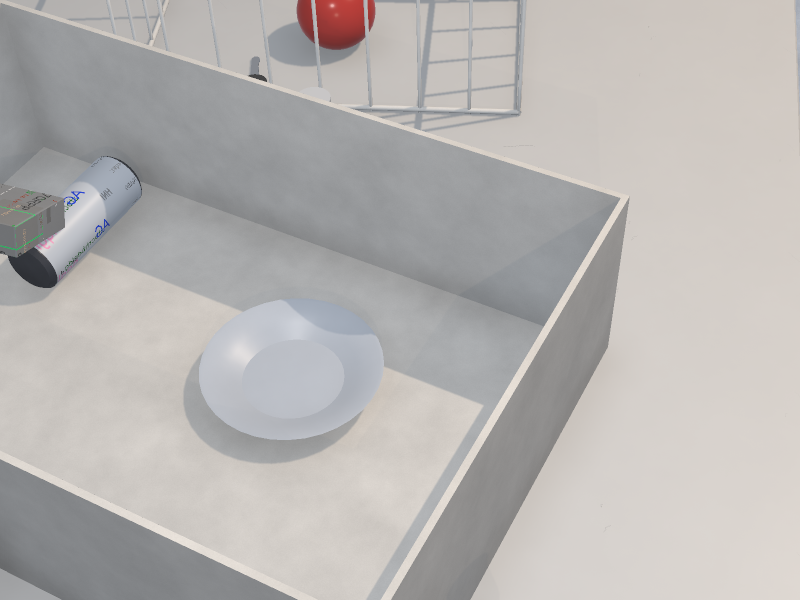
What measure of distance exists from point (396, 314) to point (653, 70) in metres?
0.436

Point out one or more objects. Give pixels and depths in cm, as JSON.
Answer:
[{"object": "can", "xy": [82, 220], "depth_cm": 110.8}]

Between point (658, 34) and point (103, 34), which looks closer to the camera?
point (103, 34)

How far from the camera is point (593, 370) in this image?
40.57 inches

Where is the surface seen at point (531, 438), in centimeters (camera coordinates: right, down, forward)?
(9.4, 9.9, 90.1)

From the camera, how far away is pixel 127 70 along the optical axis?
1105 mm

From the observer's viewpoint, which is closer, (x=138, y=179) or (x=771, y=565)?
(x=771, y=565)

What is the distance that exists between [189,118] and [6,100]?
19.7 centimetres

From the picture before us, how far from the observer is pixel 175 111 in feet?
3.648

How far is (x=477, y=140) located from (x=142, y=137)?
0.325 metres

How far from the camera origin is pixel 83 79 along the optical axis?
114.5 cm

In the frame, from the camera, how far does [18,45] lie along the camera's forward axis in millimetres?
1157

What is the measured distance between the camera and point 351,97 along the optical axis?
129.6cm

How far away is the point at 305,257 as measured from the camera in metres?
1.132

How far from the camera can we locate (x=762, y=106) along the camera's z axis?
4.163ft

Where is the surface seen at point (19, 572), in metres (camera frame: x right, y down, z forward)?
(-0.275, 0.197, 0.907)

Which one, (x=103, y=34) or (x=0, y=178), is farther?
(x=0, y=178)

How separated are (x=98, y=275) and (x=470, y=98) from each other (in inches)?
16.04
